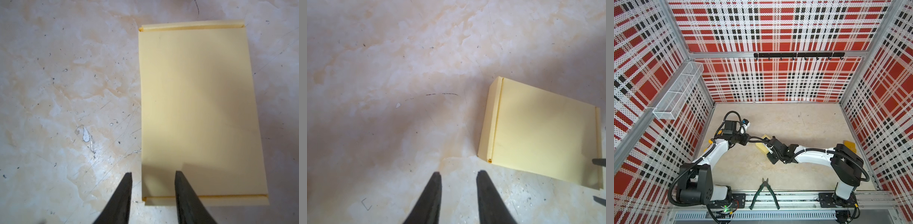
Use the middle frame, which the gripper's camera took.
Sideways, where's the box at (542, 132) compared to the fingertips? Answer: right: 4.1 in
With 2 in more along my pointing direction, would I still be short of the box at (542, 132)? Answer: yes
